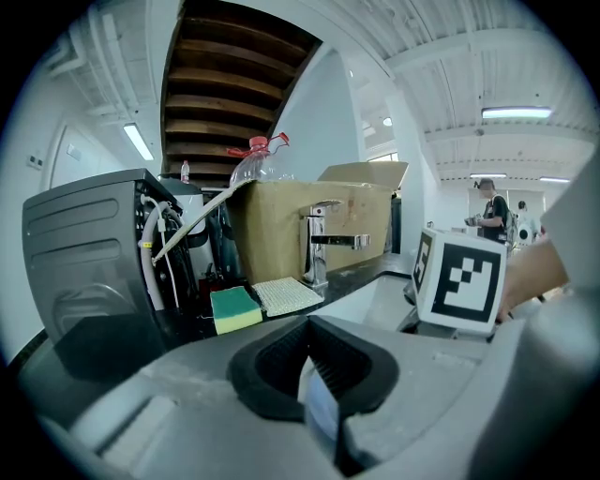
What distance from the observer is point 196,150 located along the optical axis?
1.269 m

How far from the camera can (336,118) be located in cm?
86.0

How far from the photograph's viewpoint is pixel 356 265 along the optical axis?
430 millimetres

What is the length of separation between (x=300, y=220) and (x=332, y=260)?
0.520ft

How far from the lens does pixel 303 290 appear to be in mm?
245

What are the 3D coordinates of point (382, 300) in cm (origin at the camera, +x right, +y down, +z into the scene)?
(21.3, 15.7, 33.6)

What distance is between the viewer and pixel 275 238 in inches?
11.66

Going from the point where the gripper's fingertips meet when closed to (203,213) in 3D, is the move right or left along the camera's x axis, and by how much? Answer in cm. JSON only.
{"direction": "left", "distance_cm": 17.0}

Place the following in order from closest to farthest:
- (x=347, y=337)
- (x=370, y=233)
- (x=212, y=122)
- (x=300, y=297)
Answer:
(x=347, y=337) → (x=300, y=297) → (x=370, y=233) → (x=212, y=122)

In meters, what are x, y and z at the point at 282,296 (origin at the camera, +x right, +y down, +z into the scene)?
(-0.033, 0.089, 0.220)

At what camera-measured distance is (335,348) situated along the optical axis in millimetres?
72

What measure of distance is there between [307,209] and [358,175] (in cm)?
59.8

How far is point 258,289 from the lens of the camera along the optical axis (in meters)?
0.255

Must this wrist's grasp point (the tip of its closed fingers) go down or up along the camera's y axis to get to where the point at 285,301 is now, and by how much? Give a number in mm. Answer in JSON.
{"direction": "down", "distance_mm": 38}

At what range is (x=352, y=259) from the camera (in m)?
0.446

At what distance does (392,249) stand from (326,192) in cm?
145.4

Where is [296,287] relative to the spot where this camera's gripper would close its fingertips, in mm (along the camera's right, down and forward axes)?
(-19, 32, 147)

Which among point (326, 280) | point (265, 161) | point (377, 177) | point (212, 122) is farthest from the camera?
point (212, 122)

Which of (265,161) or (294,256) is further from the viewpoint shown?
(265,161)

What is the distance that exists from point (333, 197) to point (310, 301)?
0.253 meters

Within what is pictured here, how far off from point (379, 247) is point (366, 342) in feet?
1.813

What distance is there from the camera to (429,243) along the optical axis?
92 millimetres

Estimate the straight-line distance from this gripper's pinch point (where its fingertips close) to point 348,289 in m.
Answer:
0.196

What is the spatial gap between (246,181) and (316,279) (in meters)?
0.244

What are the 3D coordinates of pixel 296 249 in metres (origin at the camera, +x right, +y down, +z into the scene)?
(-0.014, 0.018, 0.322)

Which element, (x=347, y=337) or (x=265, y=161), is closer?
(x=347, y=337)

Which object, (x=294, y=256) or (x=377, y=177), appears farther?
(x=377, y=177)
